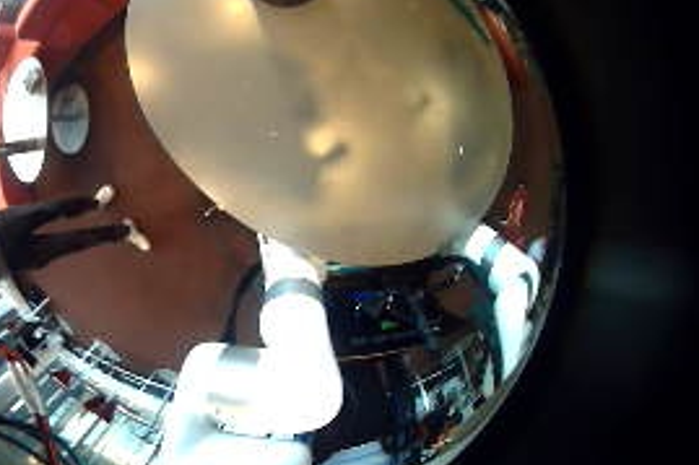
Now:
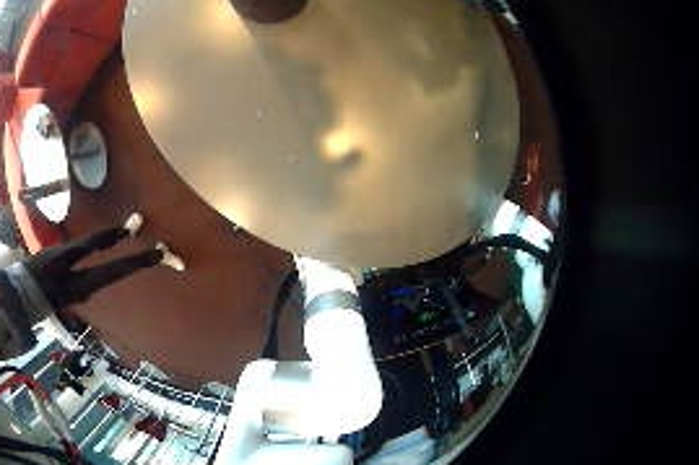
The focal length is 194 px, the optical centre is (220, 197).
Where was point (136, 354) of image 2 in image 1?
[91, 332]
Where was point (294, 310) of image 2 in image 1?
[254, 300]
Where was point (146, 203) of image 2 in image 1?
[120, 177]
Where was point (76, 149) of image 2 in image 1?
[59, 110]
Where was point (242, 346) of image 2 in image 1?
[199, 335]
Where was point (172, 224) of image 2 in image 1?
[143, 202]
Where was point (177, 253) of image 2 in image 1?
[144, 232]
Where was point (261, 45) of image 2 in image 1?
[263, 26]
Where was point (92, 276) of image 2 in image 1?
[54, 243]
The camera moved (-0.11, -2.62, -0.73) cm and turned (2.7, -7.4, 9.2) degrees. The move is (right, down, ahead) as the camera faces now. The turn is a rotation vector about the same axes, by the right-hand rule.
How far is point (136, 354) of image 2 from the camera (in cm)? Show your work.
Same point in image 1: (91, 332)
Lens distortion: too large to triangulate
Estimated depth ≈ 263.8 cm
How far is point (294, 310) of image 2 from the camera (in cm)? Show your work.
Same point in image 1: (254, 300)
Lens distortion: too large to triangulate
Estimated depth ≈ 117.8 cm
